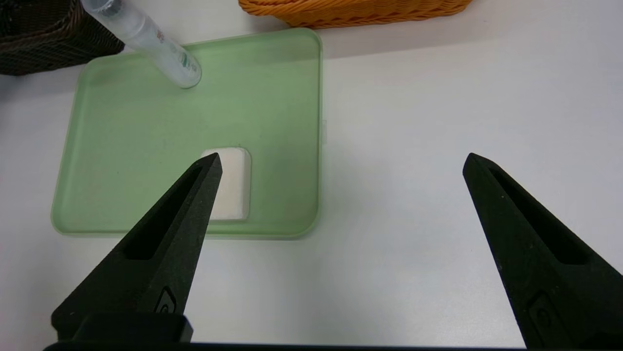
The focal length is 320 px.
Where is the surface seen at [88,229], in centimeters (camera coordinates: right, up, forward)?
(-30.8, -7.0, 42.7)

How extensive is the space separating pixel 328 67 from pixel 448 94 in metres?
0.15

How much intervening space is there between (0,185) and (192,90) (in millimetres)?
343

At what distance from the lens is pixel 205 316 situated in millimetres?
362

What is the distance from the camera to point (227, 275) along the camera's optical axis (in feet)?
1.21

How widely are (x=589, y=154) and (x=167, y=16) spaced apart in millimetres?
579

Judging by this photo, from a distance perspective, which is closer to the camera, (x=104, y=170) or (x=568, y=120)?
(x=568, y=120)

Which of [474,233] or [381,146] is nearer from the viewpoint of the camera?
[474,233]

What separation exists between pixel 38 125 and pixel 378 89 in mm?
527

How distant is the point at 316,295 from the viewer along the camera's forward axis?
0.34 metres

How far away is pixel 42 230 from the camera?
1.460 feet

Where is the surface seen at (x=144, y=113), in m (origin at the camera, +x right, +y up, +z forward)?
(-0.244, 0.092, 0.451)

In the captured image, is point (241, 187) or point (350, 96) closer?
point (241, 187)

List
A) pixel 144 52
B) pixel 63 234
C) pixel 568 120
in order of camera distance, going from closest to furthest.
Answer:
pixel 568 120
pixel 144 52
pixel 63 234

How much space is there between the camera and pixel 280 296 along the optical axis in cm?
34.8

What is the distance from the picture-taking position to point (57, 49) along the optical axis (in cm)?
43.6

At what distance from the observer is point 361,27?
15.97 inches

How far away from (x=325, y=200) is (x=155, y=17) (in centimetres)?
40.5

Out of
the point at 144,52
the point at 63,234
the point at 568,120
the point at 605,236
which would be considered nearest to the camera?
the point at 605,236

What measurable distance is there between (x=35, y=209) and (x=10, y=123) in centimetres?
16.8

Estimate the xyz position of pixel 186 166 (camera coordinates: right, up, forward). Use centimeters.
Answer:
(-16.8, 1.4, 41.4)

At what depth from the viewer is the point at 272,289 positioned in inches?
13.87

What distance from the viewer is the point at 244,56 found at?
434 millimetres
